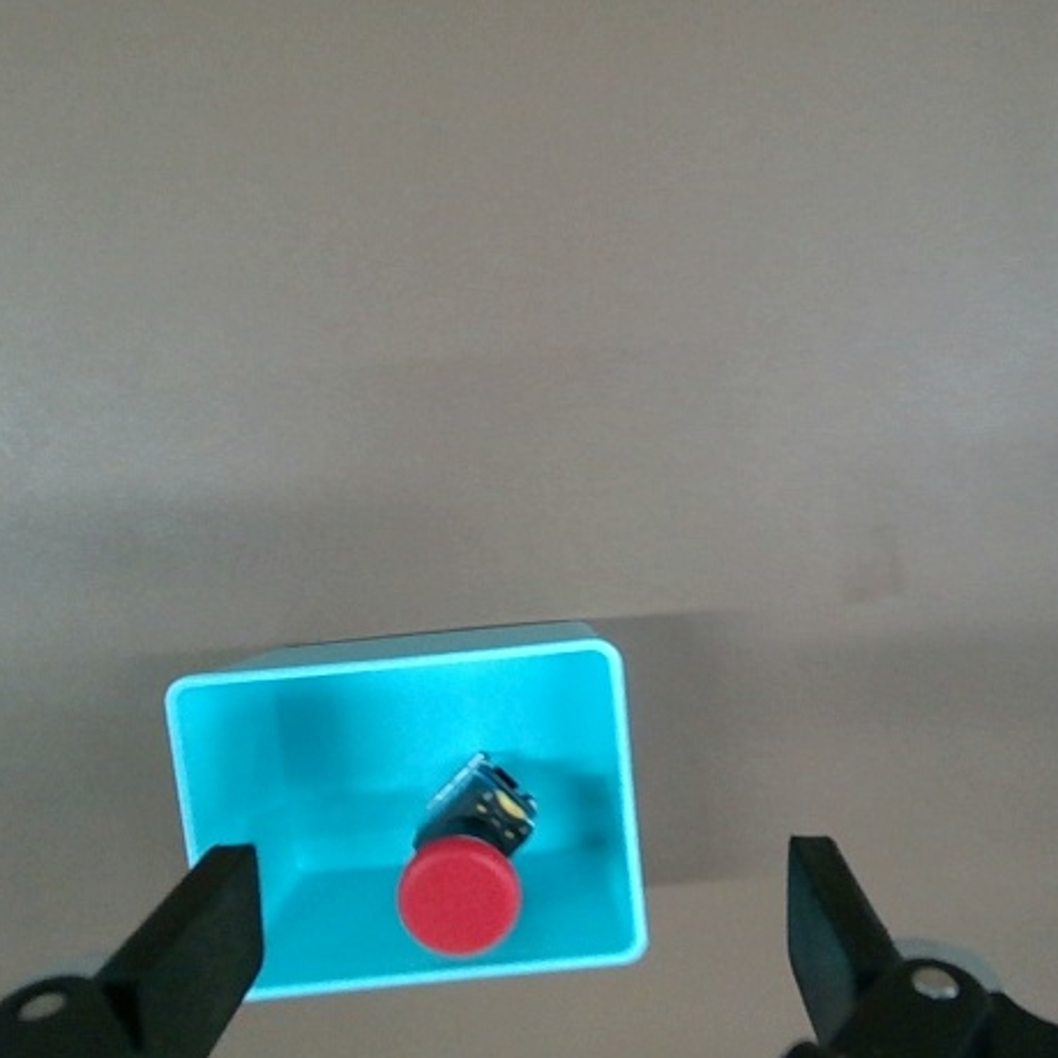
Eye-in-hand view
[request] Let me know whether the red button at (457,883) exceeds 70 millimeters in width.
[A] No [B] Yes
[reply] [A] No
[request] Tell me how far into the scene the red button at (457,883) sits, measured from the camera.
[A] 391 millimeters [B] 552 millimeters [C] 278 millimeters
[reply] [C] 278 millimeters
